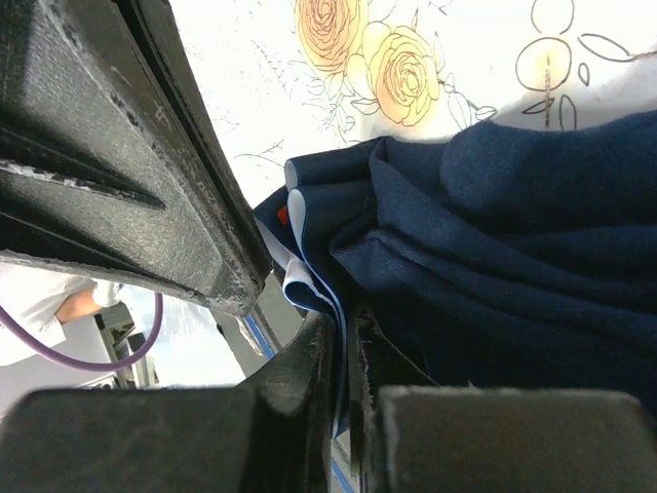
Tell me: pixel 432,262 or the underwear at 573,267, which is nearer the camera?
the underwear at 573,267

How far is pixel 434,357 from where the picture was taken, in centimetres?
10.3 centimetres

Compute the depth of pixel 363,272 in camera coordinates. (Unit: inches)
4.6 inches

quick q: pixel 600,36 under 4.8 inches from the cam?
yes

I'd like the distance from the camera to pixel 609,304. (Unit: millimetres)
65 millimetres

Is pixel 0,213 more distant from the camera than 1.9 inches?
yes

